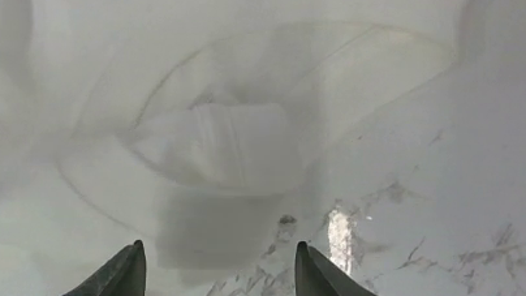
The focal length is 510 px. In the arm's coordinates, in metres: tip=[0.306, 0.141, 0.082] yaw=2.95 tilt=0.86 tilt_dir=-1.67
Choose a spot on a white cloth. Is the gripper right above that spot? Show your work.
White cloth: at (177, 35)
Going straight down, the gripper lands at: (239, 234)
Error right in the picture ~ -0.026 m
Error up in the picture ~ 0.086 m
Picture right, in the arm's axes = (cos(yaw), sin(yaw)) = (cos(2.95), sin(2.95)) = (-0.982, 0.190)
Picture up, in the arm's axes = (-sin(yaw), cos(yaw)) = (-0.190, -0.982)
Move = error right * picture right + error up * picture up = -0.026 * (-0.982, 0.190) + 0.086 * (-0.190, -0.982) = (0.009, -0.089) m
Goal = tip + move = (0.306, 0.141) + (0.009, -0.089) = (0.315, 0.052) m
Distance to move = sqrt(0.009**2 + (-0.089)**2) = 0.089 m
Lined up (within 0.02 m)? 0.089 >= 0.02, so no
